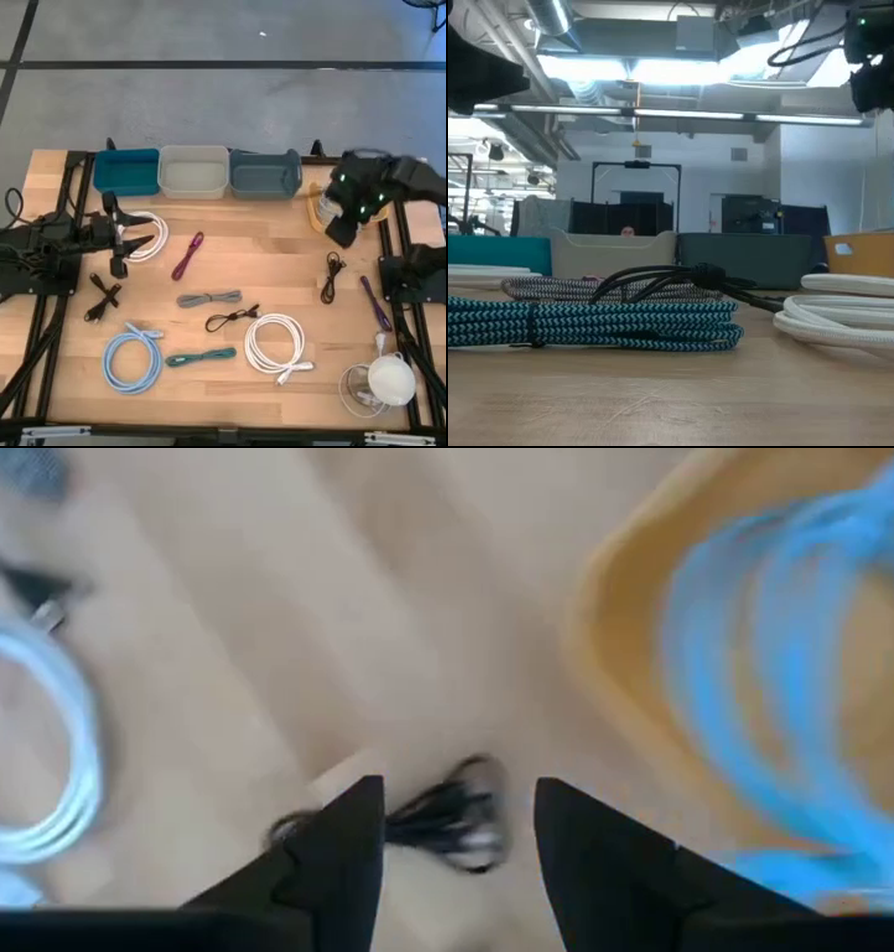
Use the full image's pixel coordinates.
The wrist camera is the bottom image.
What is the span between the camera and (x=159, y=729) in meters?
0.285

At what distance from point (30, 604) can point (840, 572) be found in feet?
1.274

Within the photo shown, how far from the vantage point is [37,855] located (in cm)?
29.4

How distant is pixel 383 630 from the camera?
0.258 metres

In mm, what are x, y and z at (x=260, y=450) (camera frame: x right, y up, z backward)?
(-90, 120, -256)

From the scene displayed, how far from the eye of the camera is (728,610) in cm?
23.4

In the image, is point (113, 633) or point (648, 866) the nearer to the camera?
point (648, 866)

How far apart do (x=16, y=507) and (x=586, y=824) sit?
13.67 inches

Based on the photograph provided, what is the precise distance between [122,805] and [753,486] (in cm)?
34.9

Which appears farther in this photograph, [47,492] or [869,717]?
[47,492]

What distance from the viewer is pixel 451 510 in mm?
246

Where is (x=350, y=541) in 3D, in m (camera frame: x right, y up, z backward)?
(-0.046, 0.075, -0.255)

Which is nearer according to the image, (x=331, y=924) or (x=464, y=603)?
(x=331, y=924)

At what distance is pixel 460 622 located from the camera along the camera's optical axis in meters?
0.252

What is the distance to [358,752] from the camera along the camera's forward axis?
26.8 centimetres

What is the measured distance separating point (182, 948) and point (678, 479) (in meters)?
0.251

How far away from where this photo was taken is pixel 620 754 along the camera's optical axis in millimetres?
248
